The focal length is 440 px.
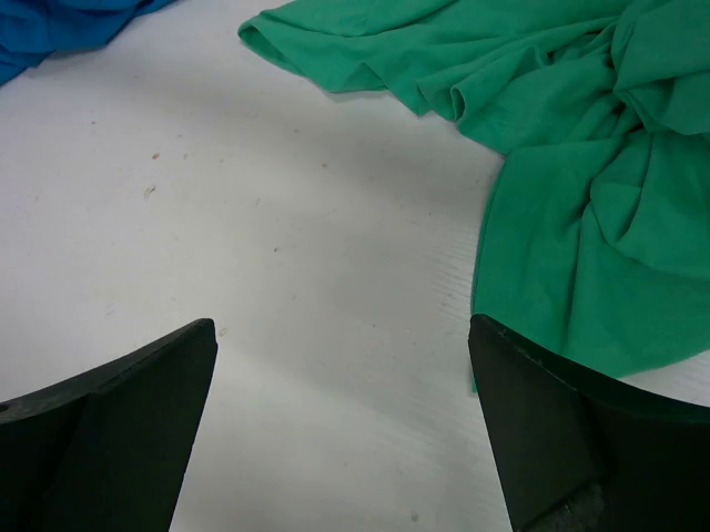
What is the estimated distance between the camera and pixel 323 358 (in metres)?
0.252

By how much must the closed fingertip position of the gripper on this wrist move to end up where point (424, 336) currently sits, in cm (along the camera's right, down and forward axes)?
(4.2, 1.8, 9.5)

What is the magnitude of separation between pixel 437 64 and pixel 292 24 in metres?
0.120

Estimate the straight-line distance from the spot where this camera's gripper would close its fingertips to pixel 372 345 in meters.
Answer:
0.103

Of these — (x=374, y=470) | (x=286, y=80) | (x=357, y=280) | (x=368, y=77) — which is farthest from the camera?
(x=286, y=80)

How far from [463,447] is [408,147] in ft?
0.585

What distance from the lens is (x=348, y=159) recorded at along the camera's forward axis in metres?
0.284

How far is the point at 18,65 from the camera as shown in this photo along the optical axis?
1.194 feet

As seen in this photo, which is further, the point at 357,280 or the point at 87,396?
the point at 357,280

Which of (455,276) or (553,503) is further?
(455,276)

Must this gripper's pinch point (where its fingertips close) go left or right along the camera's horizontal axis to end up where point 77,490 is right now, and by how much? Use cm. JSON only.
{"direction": "left", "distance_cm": 4.4}

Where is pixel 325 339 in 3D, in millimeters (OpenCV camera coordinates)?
(-18, 41, 255)

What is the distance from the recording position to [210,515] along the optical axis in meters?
0.241

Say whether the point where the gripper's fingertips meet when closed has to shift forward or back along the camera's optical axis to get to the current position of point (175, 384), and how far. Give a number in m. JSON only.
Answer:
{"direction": "back", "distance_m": 0.033}

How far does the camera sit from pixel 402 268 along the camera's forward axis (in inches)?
10.14

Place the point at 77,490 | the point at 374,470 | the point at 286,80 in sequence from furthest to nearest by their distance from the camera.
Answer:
the point at 286,80
the point at 374,470
the point at 77,490

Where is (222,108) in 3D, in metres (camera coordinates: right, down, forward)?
(-0.098, -0.117, 0.316)

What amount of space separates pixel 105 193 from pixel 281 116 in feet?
0.461

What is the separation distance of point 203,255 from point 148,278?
42mm

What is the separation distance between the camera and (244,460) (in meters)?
0.245

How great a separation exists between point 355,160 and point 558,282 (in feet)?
0.467

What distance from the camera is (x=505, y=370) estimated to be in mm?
112

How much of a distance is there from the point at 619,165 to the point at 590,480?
0.669 ft

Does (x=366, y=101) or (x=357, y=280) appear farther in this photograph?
(x=366, y=101)

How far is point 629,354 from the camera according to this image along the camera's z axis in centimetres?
21.3

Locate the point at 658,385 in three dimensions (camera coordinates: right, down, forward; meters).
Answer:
(0.149, 0.057, 0.214)

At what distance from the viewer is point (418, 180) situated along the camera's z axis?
0.888 ft
